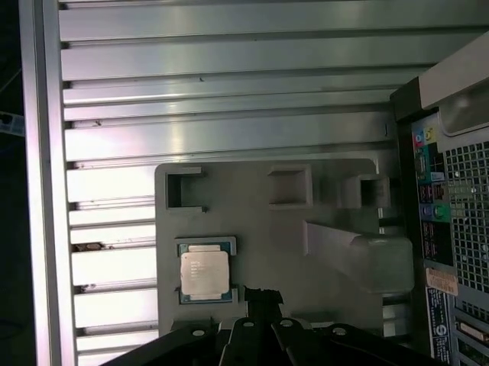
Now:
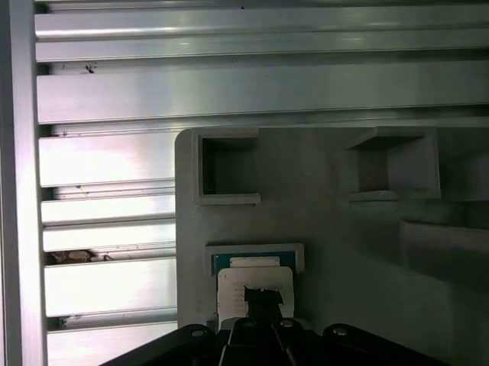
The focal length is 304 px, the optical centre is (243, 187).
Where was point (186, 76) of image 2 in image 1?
[162, 128]
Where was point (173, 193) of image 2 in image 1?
[154, 205]
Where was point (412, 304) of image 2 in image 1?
[311, 276]
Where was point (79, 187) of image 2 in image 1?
[92, 201]
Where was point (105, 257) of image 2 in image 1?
[110, 247]
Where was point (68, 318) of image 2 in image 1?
[86, 287]
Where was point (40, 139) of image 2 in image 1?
[67, 171]
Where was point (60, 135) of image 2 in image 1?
[80, 167]
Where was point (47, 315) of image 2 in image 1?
[74, 284]
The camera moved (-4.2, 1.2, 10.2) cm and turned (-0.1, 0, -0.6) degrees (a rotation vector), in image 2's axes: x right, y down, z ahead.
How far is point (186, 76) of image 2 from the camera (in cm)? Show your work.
In image 1: (162, 128)
Lens distortion: small
With the camera's turn undone = (162, 128) rotated by (0.1, 0, 0.6) degrees = (163, 127)
Parallax in y = 127 - 76 = 51 px
Pixels from centre = 127 - 187 = -60 px
Depth = (focal length × move down - pixels from centre × move ahead) / parallax = (304 × 1.2 - (-60) × 10.2) / 51 = (364.8 - (-612)) / 51 = 976.8 / 51 = 19.2 cm
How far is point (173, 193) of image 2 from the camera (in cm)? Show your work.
In image 1: (154, 205)
Lens distortion: small
With the camera's turn undone = (154, 205) rotated by (0.1, 0, 0.6) degrees = (154, 204)
Parallax in x = 154 - 173 = -19 px
Pixels from centre = 154 - 243 = -89 px
Depth = (focal length × move right - pixels from centre × move ahead) / parallax = (304 × (-4.2) - (-89) × 10.2) / (-19) = (-1276.8 - (-907.8)) / (-19) = -369 / (-19) = 19.4 cm
